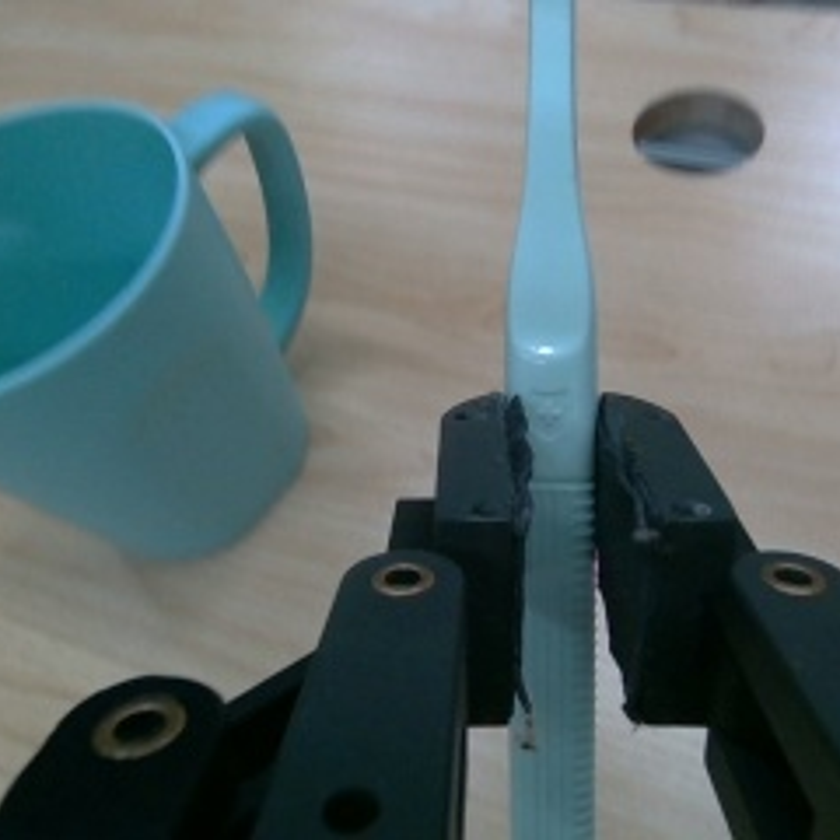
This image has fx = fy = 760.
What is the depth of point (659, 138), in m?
0.29
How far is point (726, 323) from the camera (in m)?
0.24
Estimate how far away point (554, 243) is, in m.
0.10
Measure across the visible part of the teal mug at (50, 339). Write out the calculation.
True size ≈ 9.7 cm
Edge pixels: (50, 106), (50, 512)
Size in pixels = 512 - 106 = 406 px
